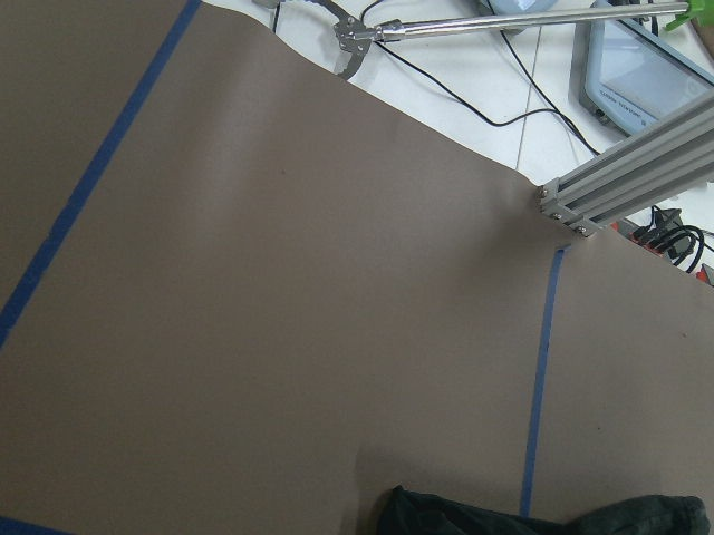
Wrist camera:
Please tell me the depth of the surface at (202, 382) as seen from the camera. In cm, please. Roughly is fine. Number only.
35
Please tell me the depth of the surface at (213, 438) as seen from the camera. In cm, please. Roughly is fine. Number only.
34
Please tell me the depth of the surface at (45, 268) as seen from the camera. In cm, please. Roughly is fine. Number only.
33
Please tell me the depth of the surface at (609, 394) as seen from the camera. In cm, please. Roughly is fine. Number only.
49
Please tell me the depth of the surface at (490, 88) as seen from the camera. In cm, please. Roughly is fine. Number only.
71
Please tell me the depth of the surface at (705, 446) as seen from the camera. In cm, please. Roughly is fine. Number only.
52
